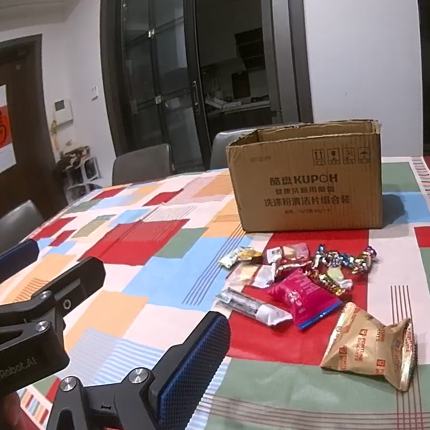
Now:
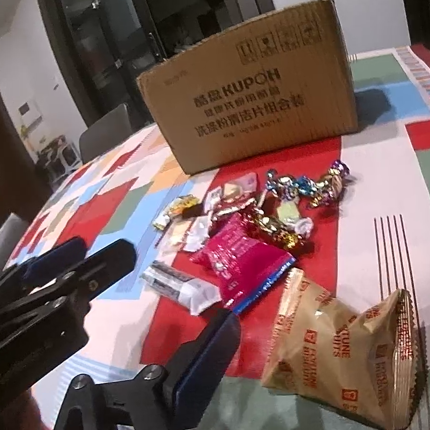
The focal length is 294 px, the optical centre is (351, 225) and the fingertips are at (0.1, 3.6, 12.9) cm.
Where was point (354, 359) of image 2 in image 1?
[386, 344]
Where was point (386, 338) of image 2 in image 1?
[400, 338]
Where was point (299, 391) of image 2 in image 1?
[348, 365]
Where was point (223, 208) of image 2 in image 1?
[288, 263]
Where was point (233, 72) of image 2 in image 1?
[305, 168]
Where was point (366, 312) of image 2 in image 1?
[390, 325]
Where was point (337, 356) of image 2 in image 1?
[378, 340]
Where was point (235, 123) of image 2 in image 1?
[296, 204]
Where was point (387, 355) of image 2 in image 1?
[400, 347]
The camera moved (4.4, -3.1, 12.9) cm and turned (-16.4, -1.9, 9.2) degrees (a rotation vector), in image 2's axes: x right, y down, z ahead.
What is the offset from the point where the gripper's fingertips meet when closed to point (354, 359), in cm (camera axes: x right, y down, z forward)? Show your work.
Match in image 1: (386, 344)
Lens distortion: significant, but it mostly cancels in the depth
Without the rotation = (386, 344) rotated by (16.4, 1.9, -9.2) degrees = (404, 247)
Parallax in y = 247 - 359 = -112 px
Pixels from centre = 247 - 225 = 22 px
Depth = (focal length * move down - pixels from centre * move ahead) / parallax = (294 * (-3.1) - 22 * 12.9) / (-112) = (-911.4 - 283.8) / (-112) = -1195.2 / (-112) = 10.7 cm
Right of the camera ~ 0.1 cm
Down from the camera ~ 5.2 cm
Offset = (right, down, depth) - fingertips = (0.1, 5.2, 10.7) - (0.1, 3.6, 12.9) = (0.0, 1.6, -2.2) cm
Between the fingers? maybe
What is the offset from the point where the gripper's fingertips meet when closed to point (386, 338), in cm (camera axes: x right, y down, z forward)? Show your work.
Match in image 1: (400, 338)
Lens distortion: small
Without the rotation = (400, 338) rotated by (16.4, 1.9, -9.2) degrees = (417, 240)
Parallax in y = 240 - 338 = -98 px
Pixels from centre = 240 - 225 = 15 px
Depth = (focal length * move down - pixels from centre * move ahead) / parallax = (294 * (-3.1) - 15 * 12.9) / (-98) = (-911.4 - 193.5) / (-98) = -1104.9 / (-98) = 11.3 cm
Right of the camera ~ 1.4 cm
Down from the camera ~ 4.5 cm
Offset = (right, down, depth) - fingertips = (1.4, 4.5, 11.3) - (0.1, 3.6, 12.9) = (1.3, 0.9, -1.6) cm
Between the fingers? yes
